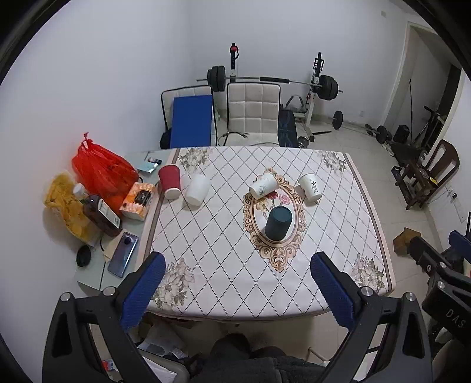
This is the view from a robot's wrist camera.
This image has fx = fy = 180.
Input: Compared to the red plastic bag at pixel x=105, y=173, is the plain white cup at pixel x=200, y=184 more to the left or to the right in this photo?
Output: Right.
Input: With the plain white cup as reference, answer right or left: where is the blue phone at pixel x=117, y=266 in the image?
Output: Left.
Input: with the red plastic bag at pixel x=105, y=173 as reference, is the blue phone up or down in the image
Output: Down.
